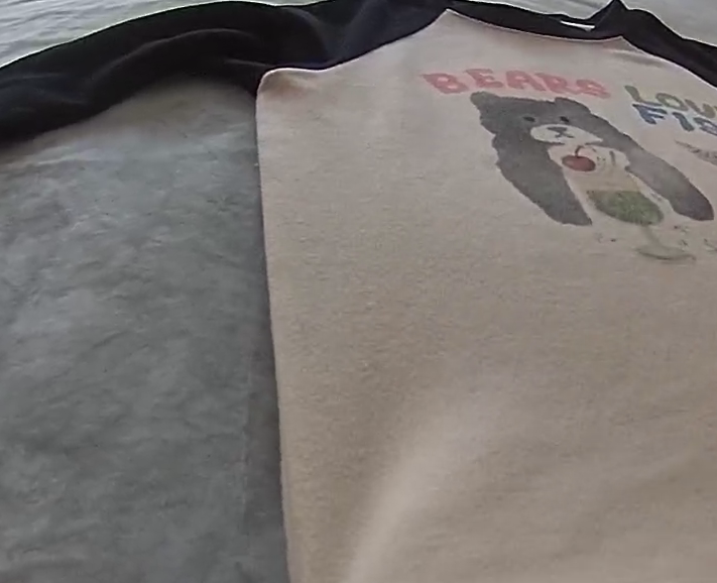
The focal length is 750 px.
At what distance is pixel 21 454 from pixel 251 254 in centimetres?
10.8

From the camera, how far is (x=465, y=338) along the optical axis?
0.219 meters

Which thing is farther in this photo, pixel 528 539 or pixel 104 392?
pixel 104 392

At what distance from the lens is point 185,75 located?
1.276ft

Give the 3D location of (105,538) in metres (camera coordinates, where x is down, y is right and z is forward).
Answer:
(0.059, -0.062, 0.171)

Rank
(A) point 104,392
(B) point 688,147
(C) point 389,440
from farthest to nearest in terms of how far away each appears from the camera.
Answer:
(B) point 688,147
(A) point 104,392
(C) point 389,440

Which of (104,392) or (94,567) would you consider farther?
(104,392)

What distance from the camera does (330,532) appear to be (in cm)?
16.3

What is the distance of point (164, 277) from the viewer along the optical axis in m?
0.251

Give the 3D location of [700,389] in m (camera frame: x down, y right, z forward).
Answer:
(0.025, 0.103, 0.210)

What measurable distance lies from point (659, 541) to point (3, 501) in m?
0.167

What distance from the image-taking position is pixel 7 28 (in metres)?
0.473

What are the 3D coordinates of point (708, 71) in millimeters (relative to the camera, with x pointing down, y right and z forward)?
(-167, 245, 480)

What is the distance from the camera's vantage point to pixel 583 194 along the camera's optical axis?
29.5 cm

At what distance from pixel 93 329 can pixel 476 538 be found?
13.9cm

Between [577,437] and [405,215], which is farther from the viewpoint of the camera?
[405,215]

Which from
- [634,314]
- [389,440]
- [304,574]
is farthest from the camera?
[634,314]

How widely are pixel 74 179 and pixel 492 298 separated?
7.19 inches

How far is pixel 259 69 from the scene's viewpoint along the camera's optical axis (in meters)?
0.367

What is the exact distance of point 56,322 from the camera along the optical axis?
0.234 metres

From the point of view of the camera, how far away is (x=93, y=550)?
0.168 m

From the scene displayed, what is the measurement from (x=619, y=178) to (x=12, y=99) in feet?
0.923

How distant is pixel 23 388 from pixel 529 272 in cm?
16.5
